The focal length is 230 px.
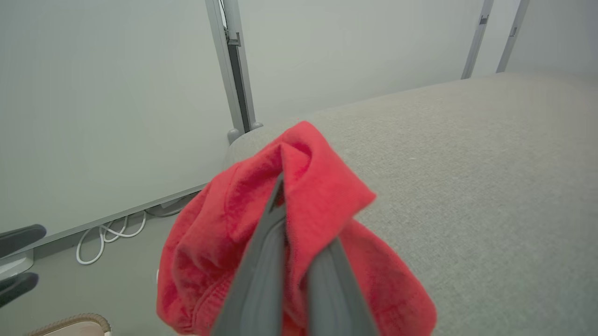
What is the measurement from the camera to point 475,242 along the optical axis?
7.69 inches

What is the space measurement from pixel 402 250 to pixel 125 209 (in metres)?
0.769

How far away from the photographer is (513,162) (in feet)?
0.904

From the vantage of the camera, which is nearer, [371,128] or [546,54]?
[371,128]

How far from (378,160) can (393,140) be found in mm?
61

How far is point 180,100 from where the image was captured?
59.9cm

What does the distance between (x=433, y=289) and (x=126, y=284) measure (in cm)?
70.1

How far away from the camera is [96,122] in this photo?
0.534 meters

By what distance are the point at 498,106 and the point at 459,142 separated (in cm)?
19.6

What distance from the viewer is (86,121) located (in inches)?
20.62

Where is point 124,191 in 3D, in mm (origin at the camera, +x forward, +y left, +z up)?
(644, 494, -71)

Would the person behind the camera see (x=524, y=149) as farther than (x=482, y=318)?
Yes

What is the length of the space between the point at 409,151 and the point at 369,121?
0.370ft

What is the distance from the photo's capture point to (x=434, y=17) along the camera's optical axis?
32.52 inches

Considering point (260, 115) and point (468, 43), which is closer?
point (260, 115)

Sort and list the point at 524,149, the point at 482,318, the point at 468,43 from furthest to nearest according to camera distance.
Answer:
the point at 468,43 → the point at 524,149 → the point at 482,318

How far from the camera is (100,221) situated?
65.3 cm

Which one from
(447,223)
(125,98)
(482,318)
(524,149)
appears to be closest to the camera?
(482,318)

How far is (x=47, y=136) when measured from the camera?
0.500 m

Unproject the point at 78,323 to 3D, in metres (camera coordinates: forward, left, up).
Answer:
(0.358, 0.365, -0.262)

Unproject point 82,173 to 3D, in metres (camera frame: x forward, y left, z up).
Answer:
(0.572, 0.553, -0.018)

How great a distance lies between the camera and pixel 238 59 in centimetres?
61.9

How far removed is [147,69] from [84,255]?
56.6 cm
